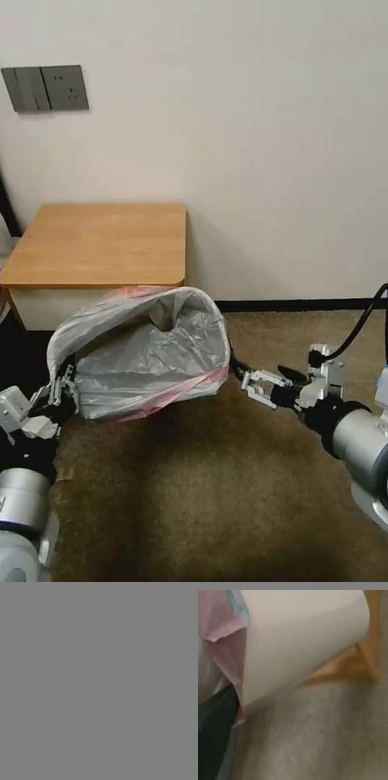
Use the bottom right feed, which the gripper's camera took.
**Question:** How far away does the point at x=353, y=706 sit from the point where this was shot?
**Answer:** 0.607 metres

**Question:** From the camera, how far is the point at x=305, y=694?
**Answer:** 0.722 metres

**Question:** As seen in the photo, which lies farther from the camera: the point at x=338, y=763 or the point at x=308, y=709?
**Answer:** the point at x=308, y=709

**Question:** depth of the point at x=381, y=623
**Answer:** 0.646 metres

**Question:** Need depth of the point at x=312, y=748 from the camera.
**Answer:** 0.643 metres

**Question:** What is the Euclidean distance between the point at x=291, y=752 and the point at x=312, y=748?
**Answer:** 0.074 metres

